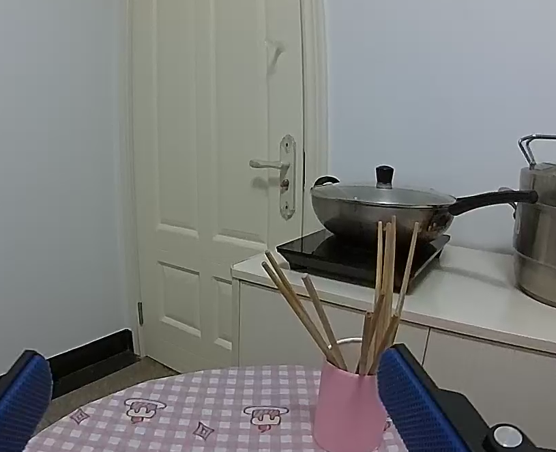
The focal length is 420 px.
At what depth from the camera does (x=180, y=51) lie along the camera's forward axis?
146.9 centimetres

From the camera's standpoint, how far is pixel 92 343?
1.750 m

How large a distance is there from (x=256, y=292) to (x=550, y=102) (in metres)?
0.834

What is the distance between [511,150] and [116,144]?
1.528 metres

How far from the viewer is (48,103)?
1.439m

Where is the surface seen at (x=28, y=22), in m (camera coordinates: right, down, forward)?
(-0.943, -0.812, 1.299)

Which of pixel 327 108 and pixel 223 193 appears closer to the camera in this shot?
pixel 327 108

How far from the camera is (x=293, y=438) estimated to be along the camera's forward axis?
434 mm

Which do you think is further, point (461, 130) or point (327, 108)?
point (327, 108)

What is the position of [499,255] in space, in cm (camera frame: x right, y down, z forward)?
(55.8, 7.0, 95.4)

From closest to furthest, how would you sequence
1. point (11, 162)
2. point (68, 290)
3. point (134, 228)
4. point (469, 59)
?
point (469, 59), point (11, 162), point (68, 290), point (134, 228)

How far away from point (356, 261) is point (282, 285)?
0.414 meters

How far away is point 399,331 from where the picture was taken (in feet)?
2.128

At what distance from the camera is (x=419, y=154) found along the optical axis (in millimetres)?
1068

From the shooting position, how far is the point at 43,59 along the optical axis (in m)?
1.384

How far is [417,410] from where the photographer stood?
9.2cm

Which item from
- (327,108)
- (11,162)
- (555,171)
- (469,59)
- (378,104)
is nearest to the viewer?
(555,171)

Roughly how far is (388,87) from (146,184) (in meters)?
1.066

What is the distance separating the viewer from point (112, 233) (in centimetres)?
178.2

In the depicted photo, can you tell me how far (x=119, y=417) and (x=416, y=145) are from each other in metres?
0.946

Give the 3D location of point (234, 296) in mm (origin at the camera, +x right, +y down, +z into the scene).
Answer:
(-86, 142, 839)

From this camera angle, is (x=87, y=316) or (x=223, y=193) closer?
(x=223, y=193)

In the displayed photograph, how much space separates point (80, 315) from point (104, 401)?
138.6 cm
